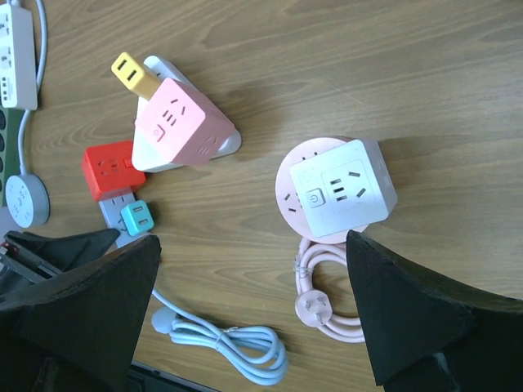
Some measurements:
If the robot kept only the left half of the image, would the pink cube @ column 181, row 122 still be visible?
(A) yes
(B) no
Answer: (A)
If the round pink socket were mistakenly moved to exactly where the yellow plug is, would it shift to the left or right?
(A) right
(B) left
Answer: (B)
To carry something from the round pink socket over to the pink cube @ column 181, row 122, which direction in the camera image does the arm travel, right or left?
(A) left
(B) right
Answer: (A)
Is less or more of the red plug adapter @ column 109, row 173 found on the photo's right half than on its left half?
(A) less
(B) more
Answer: (A)
